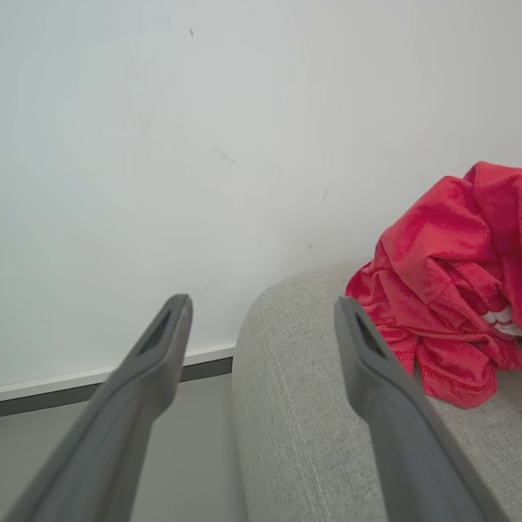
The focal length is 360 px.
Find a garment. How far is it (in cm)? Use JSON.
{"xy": [480, 278], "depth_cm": 20.0}
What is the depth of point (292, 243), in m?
0.634
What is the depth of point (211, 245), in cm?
60.6
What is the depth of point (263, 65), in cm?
49.3
